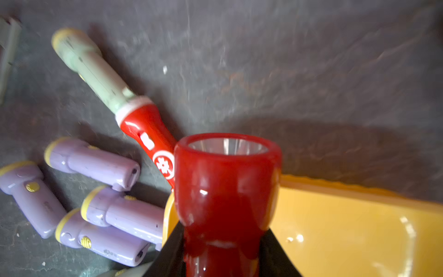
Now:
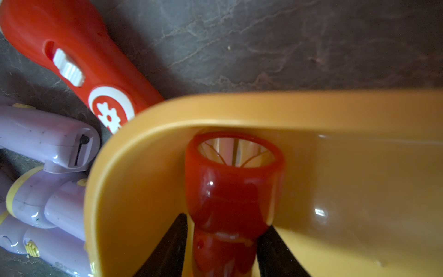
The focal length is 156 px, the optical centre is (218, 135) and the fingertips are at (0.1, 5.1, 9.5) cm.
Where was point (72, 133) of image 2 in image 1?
[131, 167]
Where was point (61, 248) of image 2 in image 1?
[109, 240]
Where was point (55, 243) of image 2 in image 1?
[105, 237]
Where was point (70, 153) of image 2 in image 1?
[127, 179]
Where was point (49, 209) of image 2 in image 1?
[109, 213]
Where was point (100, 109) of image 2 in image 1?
[158, 160]
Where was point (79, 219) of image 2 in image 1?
[131, 218]
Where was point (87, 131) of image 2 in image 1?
[136, 166]
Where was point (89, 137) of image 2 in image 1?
[136, 170]
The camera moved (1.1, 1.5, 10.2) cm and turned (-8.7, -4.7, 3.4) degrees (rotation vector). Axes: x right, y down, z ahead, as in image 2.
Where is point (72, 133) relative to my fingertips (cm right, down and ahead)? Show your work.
In image 1: (131, 167)
Lens distortion: small
Corrected for the turn = (131, 167) rotated by (8.7, 4.7, -3.4) degrees = (150, 147)
Shift in x = 150 - 72 = 78 px
Pixels from centre = 150 - 218 = -68 px
Depth = (focal length * move right - pixels from centre * move ahead) / shift = (156 * 1.1 - (-68) * 10.2) / 78 = (171.6 - (-693.6)) / 78 = 865.2 / 78 = 11.1 cm
Right of the camera = (x - centre x) * depth / focal length = (72 - 218) * 11.1 / 156 = -10.4 cm
Down from the camera = (y - centre y) * depth / focal length = (133 - 135) * 11.1 / 156 = -0.1 cm
From the fingertips = (right, down, depth) - fingertips = (-10.4, -0.1, 11.1) - (0.1, 5.1, 9.5) = (-10.5, -5.2, 1.6) cm
Between the fingers? no
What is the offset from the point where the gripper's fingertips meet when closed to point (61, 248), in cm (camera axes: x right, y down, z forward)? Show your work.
In image 1: (109, 240)
Lens distortion: small
Corrected for the turn = (109, 240) rotated by (8.7, 4.7, -3.4) degrees = (140, 210)
Shift in x = 140 - 61 = 79 px
Pixels from centre = 140 - 218 = -78 px
Depth = (focal length * move right - pixels from centre * move ahead) / shift = (156 * 1.1 - (-78) * 10.2) / 79 = (171.6 - (-795.6)) / 79 = 967.2 / 79 = 12.2 cm
Right of the camera: about -12.4 cm
Down from the camera: about 8.3 cm
From the fingertips = (right, down, depth) - fingertips = (-12.4, 8.3, 12.2) - (0.1, 5.1, 9.5) = (-12.5, 3.2, 2.7) cm
Between the fingers? no
